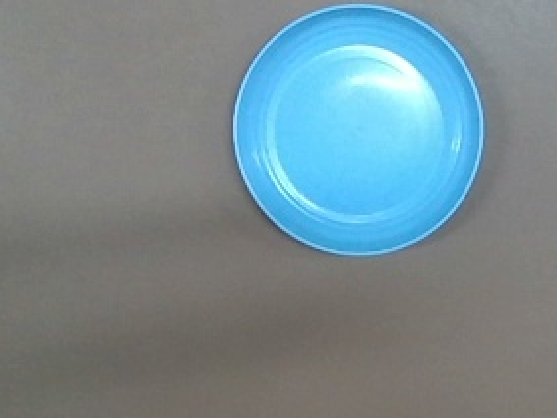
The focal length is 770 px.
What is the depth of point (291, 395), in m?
0.670
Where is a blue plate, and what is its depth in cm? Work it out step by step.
Position in the image: (357, 122)
Edge pixels: (233, 129), (484, 129)
Apparent size = 484 − 233 = 251 px
Real size ≈ 19.8 cm
Distance = focal length × real size / apparent size = 770 × 19.8 / 251 = 60.7 cm
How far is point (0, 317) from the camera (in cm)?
66.8
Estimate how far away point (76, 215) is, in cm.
65.0
